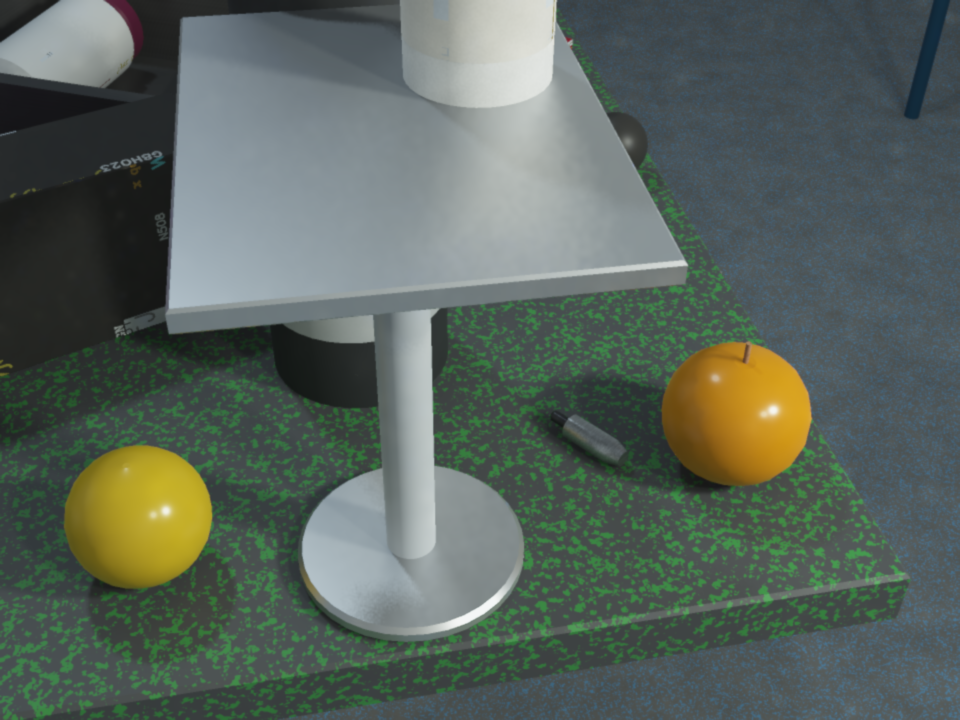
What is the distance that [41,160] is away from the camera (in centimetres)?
56.2

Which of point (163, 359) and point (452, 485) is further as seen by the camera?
point (163, 359)

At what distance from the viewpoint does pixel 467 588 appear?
473 mm

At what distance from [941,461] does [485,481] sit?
1.166 metres

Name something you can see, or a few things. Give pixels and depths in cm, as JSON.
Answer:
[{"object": "plug", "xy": [591, 438], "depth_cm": 53.8}, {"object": "ball", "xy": [137, 517], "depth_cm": 44.7}]

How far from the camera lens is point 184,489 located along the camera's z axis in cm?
46.0

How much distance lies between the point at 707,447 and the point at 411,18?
226 mm

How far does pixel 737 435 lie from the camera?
1.615 feet

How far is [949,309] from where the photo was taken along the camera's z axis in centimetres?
178.6

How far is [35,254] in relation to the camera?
55.7cm

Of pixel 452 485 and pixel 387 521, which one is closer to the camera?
pixel 387 521

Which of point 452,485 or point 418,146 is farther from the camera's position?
point 452,485

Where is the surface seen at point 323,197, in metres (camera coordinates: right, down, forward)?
(-0.044, -0.046, 0.334)

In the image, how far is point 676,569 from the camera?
1.615ft

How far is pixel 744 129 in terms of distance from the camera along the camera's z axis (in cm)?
221.7

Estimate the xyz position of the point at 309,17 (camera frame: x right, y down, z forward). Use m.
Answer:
(-0.062, -0.124, 0.429)

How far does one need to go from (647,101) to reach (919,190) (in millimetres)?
544

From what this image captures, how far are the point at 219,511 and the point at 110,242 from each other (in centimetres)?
15.2
